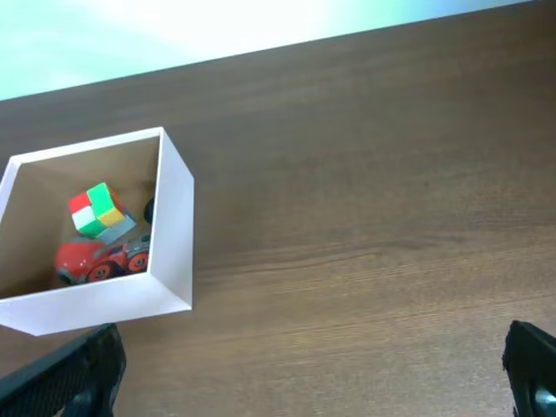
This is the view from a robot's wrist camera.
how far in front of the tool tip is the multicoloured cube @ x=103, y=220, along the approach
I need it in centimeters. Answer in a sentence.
Looking down the gripper's axis, the fingertips are behind the multicoloured cube @ x=103, y=220 by 32.8 cm.
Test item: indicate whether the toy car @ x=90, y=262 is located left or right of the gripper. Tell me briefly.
The toy car @ x=90, y=262 is positioned to the gripper's left.
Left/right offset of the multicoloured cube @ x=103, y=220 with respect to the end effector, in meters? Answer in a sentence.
The side-to-side move that centers the gripper on the multicoloured cube @ x=103, y=220 is 0.244 m left.
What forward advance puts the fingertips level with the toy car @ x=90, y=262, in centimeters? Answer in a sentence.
The along-axis distance from the fingertips to the toy car @ x=90, y=262 works out to 27.7 cm.
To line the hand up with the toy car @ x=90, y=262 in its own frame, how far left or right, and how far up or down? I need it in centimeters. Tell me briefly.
Move the gripper 23.9 cm left and 15.6 cm down.
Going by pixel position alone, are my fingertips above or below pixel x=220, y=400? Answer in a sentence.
The fingertips appear above pixel x=220, y=400 in the photo.
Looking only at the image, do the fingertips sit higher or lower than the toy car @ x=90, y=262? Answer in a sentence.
The fingertips are lower in the image.
